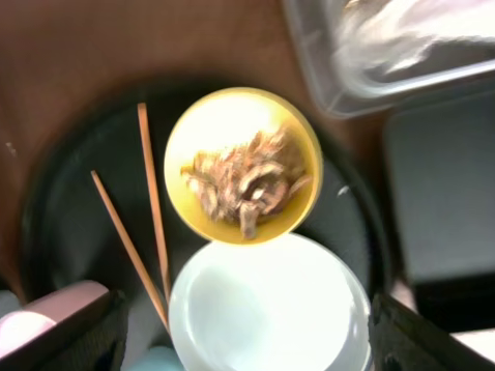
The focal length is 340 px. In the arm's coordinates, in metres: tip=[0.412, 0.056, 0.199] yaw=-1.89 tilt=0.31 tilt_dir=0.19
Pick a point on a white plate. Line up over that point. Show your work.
White plate: at (268, 307)
Going straight down, the gripper lands at: (282, 196)
Error right in the picture ≈ -0.012 m
Error up in the picture ≈ -0.113 m
Picture right, in the arm's axes = (cos(yaw), sin(yaw)) = (cos(-1.89), sin(-1.89)) = (-0.314, -0.949)
Picture up, in the arm's axes = (-sin(yaw), cos(yaw)) = (0.949, -0.314)
Move = error right · picture right + error up · picture up = -0.012 · (-0.314, -0.949) + (-0.113) · (0.949, -0.314) = (-0.103, 0.047) m
Target = tip + move = (0.412, 0.056) + (-0.103, 0.047) = (0.309, 0.103) m
Distance to move = √((-0.103)² + 0.047²) = 0.113 m
Lined up before the move (within 0.02 m)? 0.113 ≥ 0.02, so no
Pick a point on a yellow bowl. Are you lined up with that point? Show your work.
Yellow bowl: at (239, 112)
Going straight down, the gripper lands at: (282, 196)
Error right in the picture ≈ -0.034 m
Error up in the picture ≈ 0.066 m
Picture right, in the arm's axes = (cos(yaw), sin(yaw)) = (cos(-1.89), sin(-1.89)) = (-0.314, -0.949)
Picture up, in the arm's axes = (-sin(yaw), cos(yaw)) = (0.949, -0.314)
Move = error right · picture right + error up · picture up = -0.034 · (-0.314, -0.949) + 0.066 · (0.949, -0.314) = (0.073, 0.012) m
Target = tip + move = (0.412, 0.056) + (0.073, 0.012) = (0.485, 0.068) m
Distance to move = √(0.073² + 0.012²) = 0.074 m
Lined up (within 0.02 m)? 0.074 ≥ 0.02, so no
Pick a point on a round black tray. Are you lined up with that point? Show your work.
Round black tray: at (74, 252)
Going straight down, the gripper lands at: (282, 196)
Error right in the picture ≈ -0.217 m
Error up in the picture ≈ -0.074 m
Picture right, in the arm's axes = (cos(yaw), sin(yaw)) = (cos(-1.89), sin(-1.89)) = (-0.314, -0.949)
Picture up, in the arm's axes = (-sin(yaw), cos(yaw)) = (0.949, -0.314)
Move = error right · picture right + error up · picture up = -0.217 · (-0.314, -0.949) + (-0.074) · (0.949, -0.314) = (-0.002, 0.229) m
Target = tip + move = (0.412, 0.056) + (-0.002, 0.229) = (0.410, 0.285) m
Distance to move = √((-0.002)² + 0.229²) = 0.229 m
Lined up (within 0.02 m)? 0.229 ≥ 0.02, so no
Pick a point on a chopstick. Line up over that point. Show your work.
Chopstick: at (142, 273)
Going straight down, the gripper lands at: (282, 196)
Error right in the picture ≈ -0.139 m
Error up in the picture ≈ -0.089 m
Picture right, in the arm's axes = (cos(yaw), sin(yaw)) = (cos(-1.89), sin(-1.89)) = (-0.314, -0.949)
Picture up, in the arm's axes = (-sin(yaw), cos(yaw)) = (0.949, -0.314)
Move = error right · picture right + error up · picture up = -0.139 · (-0.314, -0.949) + (-0.089) · (0.949, -0.314) = (-0.041, 0.160) m
Target = tip + move = (0.412, 0.056) + (-0.041, 0.160) = (0.371, 0.216) m
Distance to move = √((-0.041)² + 0.160²) = 0.165 m
Lined up before the move (within 0.02 m)? 0.165 ≥ 0.02, so no
